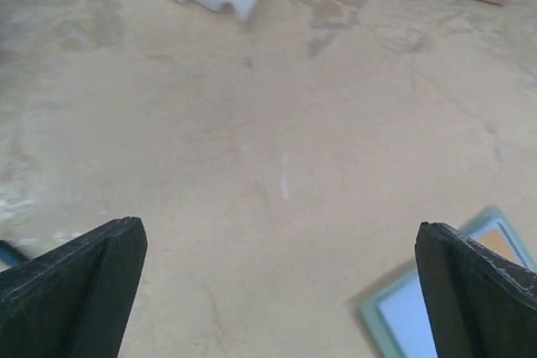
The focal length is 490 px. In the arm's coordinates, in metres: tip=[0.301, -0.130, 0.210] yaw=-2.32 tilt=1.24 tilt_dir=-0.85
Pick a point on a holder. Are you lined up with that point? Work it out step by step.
Holder: pixel (399, 328)
Going straight down, the gripper lands at: (209, 294)
Error right in the picture ≈ 0.132 m
Error up in the picture ≈ -0.020 m
Picture right, in the arm's axes = (cos(yaw), sin(yaw)) = (cos(-2.32), sin(-2.32)) = (-0.681, -0.732)
Picture up, in the arm's axes = (-sin(yaw), cos(yaw)) = (0.732, -0.681)
Move = error right × picture right + error up × picture up = 0.132 × (-0.681, -0.732) + (-0.020) × (0.732, -0.681) = (-0.105, -0.083) m
Goal = tip + move = (0.301, -0.130) + (-0.105, -0.083) = (0.196, -0.213) m
Length of the move = √((-0.105)² + (-0.083)²) = 0.134 m
Lined up (within 0.02 m)? 0.134 ≥ 0.02, so no
